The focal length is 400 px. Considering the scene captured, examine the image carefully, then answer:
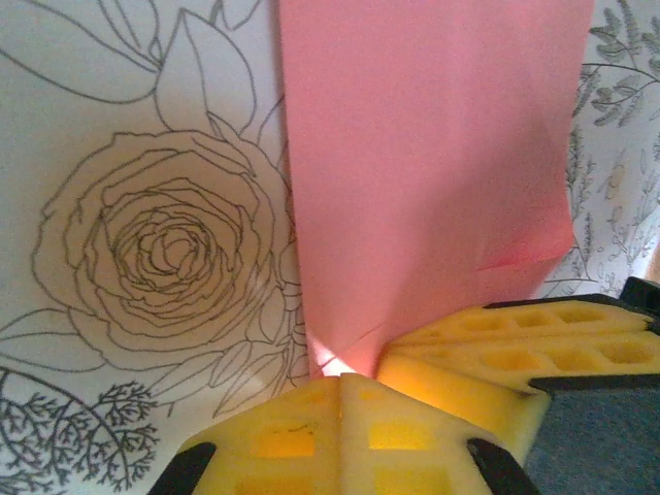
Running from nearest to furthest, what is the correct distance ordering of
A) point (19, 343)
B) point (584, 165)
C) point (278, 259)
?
point (19, 343), point (278, 259), point (584, 165)

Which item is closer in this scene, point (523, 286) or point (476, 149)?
point (476, 149)

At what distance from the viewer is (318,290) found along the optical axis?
0.09 m

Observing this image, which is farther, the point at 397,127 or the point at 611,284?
the point at 611,284

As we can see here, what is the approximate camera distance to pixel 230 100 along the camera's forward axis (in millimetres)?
63

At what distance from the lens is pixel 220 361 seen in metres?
0.08

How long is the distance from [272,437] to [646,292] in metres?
0.12

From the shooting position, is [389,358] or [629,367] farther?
[389,358]

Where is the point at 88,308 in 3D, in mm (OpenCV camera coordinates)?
(-37, 9, 61)

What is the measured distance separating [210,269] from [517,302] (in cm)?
9.0

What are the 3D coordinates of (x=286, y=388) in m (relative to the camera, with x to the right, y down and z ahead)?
(-0.011, 0.031, 0.090)

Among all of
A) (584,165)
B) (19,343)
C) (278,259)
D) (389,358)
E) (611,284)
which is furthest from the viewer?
(611,284)

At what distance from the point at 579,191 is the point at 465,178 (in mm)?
64

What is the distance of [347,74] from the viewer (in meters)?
0.07

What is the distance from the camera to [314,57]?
68 mm

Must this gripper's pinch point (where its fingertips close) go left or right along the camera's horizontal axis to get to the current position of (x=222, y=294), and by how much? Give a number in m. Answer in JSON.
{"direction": "left", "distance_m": 0.022}

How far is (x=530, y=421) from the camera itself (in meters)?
0.07

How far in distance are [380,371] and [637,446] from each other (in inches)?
2.09

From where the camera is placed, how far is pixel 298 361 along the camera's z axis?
0.09m

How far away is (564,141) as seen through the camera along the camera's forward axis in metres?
0.12

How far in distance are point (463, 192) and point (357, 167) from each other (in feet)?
0.12

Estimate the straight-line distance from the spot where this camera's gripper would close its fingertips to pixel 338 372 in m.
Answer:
0.005

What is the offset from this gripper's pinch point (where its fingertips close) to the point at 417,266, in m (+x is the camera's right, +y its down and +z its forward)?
(0.019, -0.030, 0.008)

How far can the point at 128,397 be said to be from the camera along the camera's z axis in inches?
2.71

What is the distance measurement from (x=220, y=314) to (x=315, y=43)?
0.05m

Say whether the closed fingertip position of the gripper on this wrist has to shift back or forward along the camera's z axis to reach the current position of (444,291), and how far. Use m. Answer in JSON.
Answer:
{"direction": "forward", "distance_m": 0.018}

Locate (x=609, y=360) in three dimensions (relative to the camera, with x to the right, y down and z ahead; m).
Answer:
(0.061, 0.025, 0.088)
